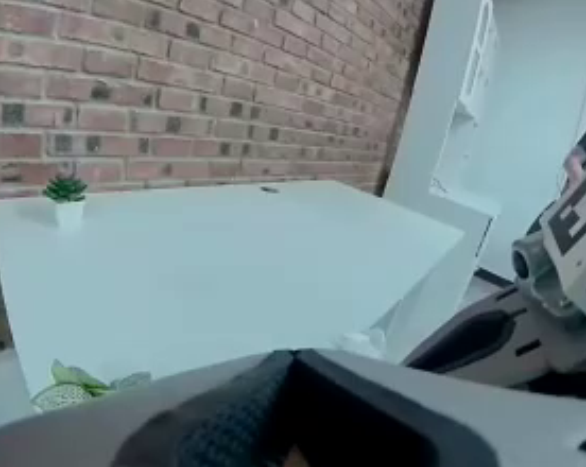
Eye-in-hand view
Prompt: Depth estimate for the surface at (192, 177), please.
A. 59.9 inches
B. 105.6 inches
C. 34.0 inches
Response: C

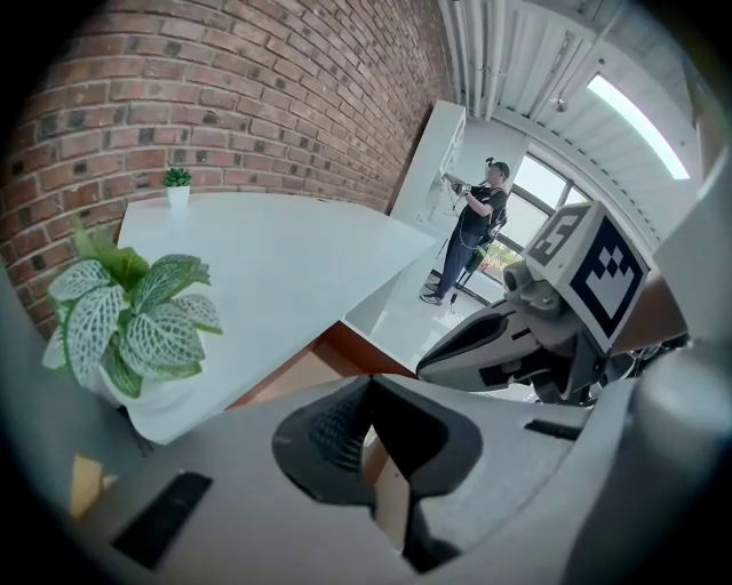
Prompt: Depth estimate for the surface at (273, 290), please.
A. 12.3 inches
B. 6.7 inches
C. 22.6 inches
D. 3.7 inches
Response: B

